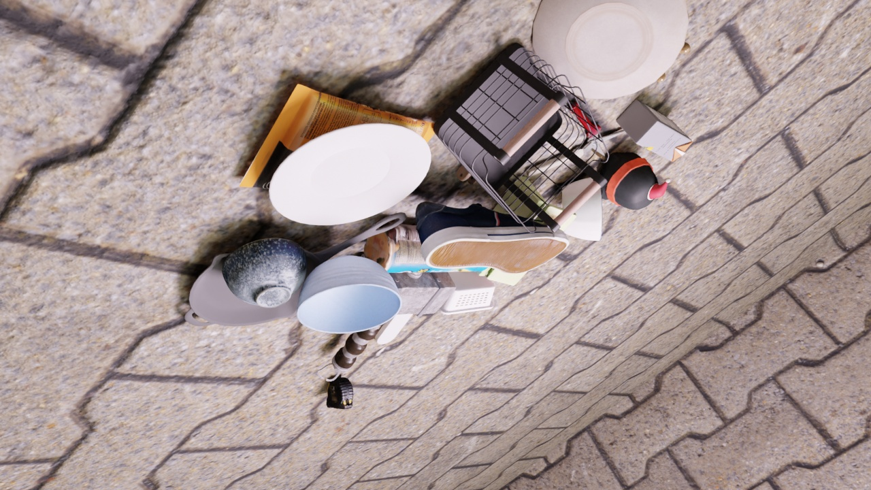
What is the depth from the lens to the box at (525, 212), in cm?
107.8
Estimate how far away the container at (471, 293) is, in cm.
117.6
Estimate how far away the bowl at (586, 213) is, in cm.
111.8
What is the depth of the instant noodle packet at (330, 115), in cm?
79.7
